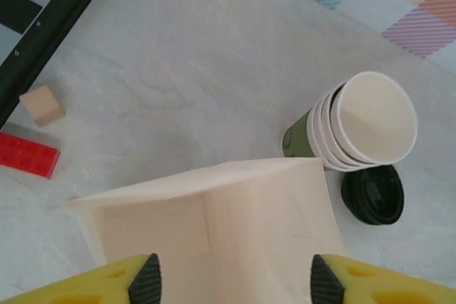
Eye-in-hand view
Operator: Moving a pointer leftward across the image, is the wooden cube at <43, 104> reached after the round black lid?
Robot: yes
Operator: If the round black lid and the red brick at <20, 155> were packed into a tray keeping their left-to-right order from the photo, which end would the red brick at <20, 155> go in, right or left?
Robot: left
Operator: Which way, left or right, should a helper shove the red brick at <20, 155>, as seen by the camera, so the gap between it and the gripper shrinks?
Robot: right
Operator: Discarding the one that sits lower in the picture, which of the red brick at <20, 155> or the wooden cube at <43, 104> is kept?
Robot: the wooden cube
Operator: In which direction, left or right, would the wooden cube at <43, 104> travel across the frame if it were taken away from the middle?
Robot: left
